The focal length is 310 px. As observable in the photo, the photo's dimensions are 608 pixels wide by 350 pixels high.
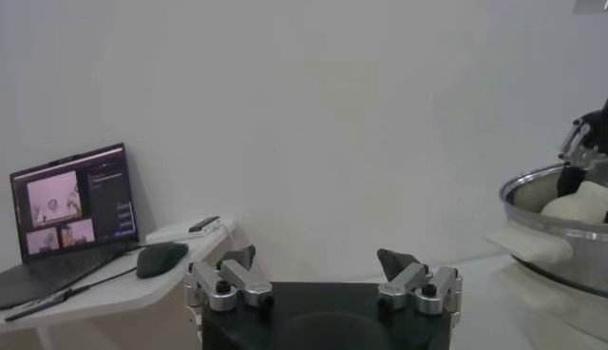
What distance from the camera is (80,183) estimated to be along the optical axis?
2.641 feet

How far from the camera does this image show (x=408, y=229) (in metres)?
0.70

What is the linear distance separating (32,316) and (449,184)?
784 millimetres

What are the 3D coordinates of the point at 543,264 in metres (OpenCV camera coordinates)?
(0.264, 0.098, 0.343)

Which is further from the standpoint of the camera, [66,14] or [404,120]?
[66,14]

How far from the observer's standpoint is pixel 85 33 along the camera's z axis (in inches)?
30.29

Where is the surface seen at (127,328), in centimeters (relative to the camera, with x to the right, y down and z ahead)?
(-50.4, 43.0, 87.6)

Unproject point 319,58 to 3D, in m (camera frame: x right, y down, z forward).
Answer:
(0.031, -0.256, 0.681)

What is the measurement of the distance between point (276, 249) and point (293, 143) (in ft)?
0.86

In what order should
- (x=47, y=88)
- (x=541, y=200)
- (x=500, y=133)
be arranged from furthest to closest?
(x=47, y=88) → (x=500, y=133) → (x=541, y=200)

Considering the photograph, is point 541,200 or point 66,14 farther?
point 66,14

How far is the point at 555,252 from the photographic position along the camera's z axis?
30.9 cm

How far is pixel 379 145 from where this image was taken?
2.255ft

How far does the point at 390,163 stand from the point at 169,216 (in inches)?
22.28

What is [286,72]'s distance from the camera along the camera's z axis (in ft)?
2.29

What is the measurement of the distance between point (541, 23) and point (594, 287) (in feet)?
1.75

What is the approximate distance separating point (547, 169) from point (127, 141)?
2.907 feet

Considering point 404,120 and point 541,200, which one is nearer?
point 541,200

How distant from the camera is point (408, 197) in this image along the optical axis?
2.275ft

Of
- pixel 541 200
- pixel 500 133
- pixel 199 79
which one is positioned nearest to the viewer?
pixel 541 200

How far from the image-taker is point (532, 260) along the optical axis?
31.4cm

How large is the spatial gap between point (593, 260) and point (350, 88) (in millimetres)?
503

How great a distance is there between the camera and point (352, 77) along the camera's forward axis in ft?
2.21
